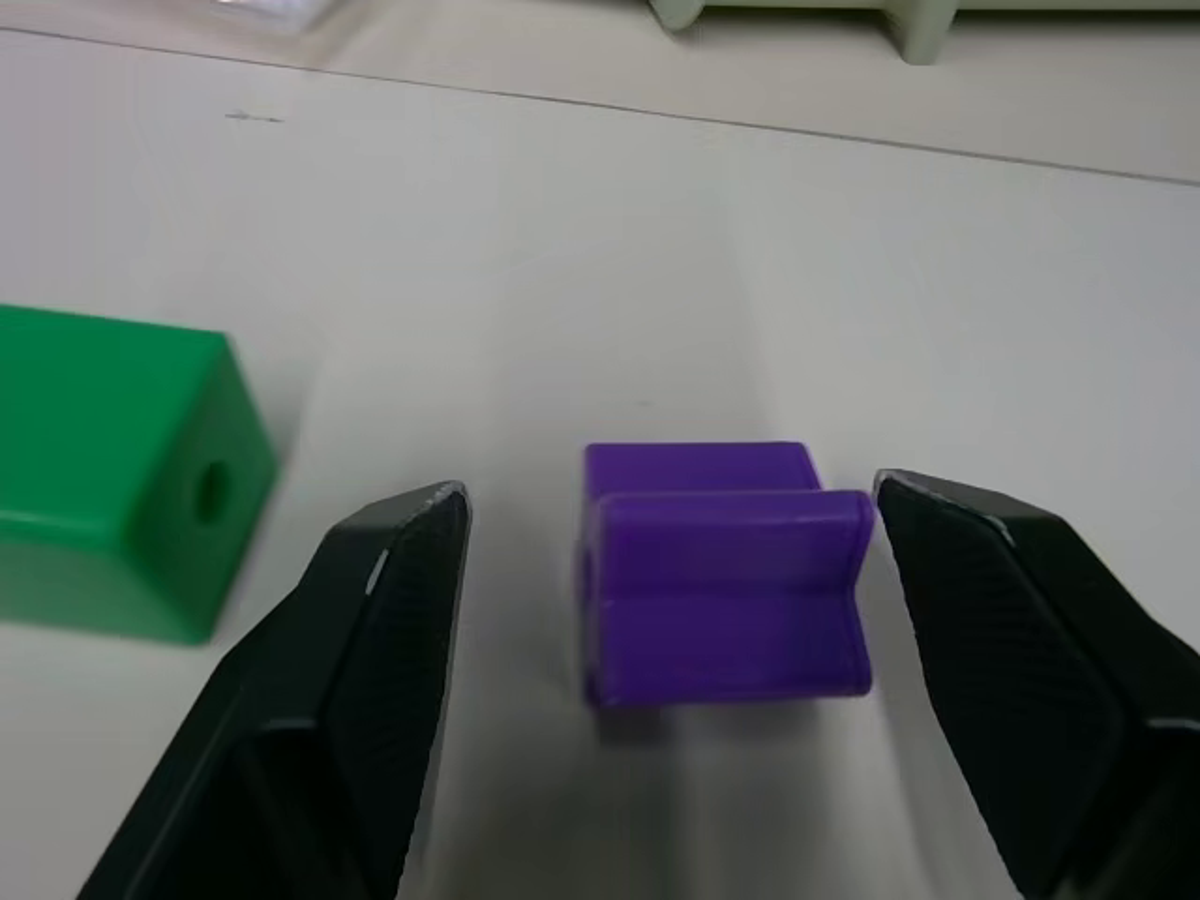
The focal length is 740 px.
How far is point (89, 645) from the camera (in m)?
0.090
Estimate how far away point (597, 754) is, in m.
0.090
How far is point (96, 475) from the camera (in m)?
0.073
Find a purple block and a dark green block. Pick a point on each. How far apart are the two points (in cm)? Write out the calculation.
Purple block: pixel (730, 569), depth ~ 8.1 cm
Dark green block: pixel (119, 475), depth ~ 7.4 cm
Offset in the image plane ~ 6.4 cm
Depth offset = 8.1 - 7.4 = 0.7 cm
Distance = sqrt(offset in the image plane**2 + depth offset**2) = sqrt(6.4**2 + 0.7**2) = 6.4 cm
